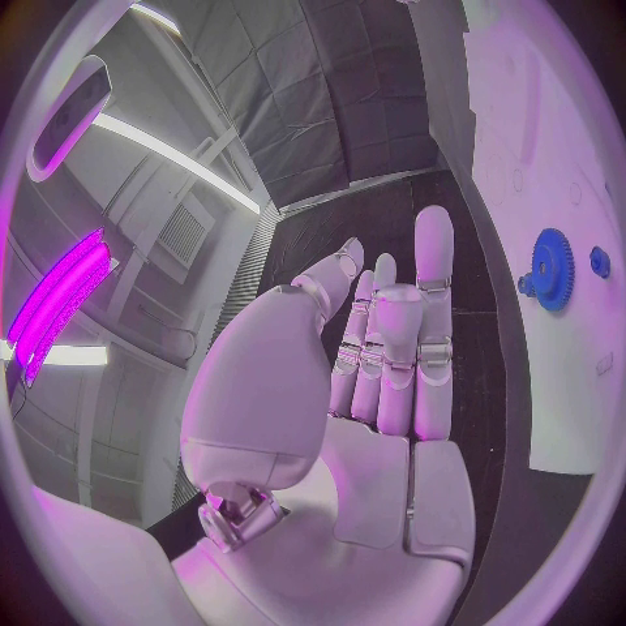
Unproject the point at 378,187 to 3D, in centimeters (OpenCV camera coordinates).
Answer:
(43.4, -71.3, 107.2)

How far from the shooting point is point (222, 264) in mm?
1789

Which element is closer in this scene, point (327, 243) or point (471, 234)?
point (471, 234)

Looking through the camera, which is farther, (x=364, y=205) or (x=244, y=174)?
(x=244, y=174)

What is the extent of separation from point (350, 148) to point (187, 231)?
5.545 ft

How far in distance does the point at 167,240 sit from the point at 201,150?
110.4 centimetres

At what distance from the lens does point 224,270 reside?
1.771m

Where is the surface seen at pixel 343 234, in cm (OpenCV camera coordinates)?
(16.8, -40.1, 104.8)

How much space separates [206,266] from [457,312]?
2.133 meters

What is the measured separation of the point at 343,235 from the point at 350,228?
0.178 ft

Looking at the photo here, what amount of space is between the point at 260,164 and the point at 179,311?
1310 millimetres

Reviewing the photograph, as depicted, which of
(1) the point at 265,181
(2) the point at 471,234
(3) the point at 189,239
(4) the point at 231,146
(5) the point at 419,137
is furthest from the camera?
(4) the point at 231,146

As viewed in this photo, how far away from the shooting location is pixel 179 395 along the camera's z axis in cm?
122.4

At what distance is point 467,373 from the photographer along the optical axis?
54.3 cm

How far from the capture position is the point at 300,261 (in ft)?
3.700

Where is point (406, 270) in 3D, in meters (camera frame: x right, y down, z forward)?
(0.429, -0.170, 0.776)

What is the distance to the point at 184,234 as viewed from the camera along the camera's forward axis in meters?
1.484

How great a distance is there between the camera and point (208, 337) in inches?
53.37

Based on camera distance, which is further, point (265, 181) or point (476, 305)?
point (265, 181)

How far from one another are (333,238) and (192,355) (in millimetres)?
1423

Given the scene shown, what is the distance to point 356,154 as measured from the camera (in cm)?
101.7

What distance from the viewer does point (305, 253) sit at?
1.132 meters

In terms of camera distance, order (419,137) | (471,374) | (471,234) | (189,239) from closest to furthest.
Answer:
(471,374)
(471,234)
(419,137)
(189,239)
